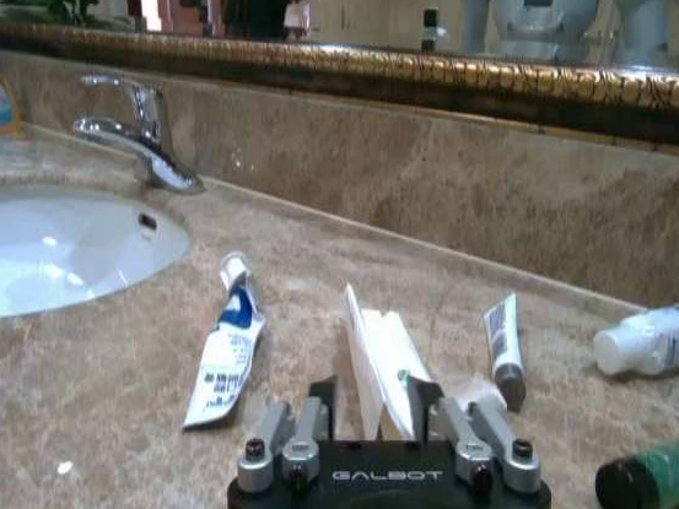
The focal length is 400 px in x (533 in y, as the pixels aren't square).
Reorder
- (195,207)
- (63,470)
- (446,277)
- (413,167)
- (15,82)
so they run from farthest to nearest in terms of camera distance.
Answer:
(15,82) > (195,207) > (413,167) > (446,277) > (63,470)

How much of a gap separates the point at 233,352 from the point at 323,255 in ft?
0.639

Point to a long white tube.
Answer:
(375, 357)

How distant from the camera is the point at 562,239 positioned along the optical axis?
0.436 m

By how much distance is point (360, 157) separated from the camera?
21.72 inches

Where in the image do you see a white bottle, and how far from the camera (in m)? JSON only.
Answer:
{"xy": [671, 334], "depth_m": 0.305}

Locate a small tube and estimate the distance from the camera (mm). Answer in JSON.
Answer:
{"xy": [505, 346], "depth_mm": 304}

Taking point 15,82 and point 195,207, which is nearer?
point 195,207

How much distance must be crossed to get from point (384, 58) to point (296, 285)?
25.1 centimetres

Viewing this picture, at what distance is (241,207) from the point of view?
0.602 meters

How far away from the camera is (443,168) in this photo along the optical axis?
0.495 metres

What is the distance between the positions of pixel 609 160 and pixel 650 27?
34.04 inches

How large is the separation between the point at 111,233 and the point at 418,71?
1.642 feet

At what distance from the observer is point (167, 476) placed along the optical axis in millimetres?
221

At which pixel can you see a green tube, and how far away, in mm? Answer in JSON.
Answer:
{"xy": [662, 481], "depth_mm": 204}

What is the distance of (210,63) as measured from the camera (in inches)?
26.38

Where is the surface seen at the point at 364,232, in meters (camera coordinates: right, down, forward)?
(0.033, -0.022, 0.541)

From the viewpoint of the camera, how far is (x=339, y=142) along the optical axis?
22.30 inches

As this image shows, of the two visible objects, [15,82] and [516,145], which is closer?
[516,145]

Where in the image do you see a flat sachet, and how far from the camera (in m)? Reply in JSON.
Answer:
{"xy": [228, 355], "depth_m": 0.296}

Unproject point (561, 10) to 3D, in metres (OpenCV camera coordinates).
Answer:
(0.585, -0.482, 1.035)

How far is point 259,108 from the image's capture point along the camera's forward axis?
63.2 centimetres
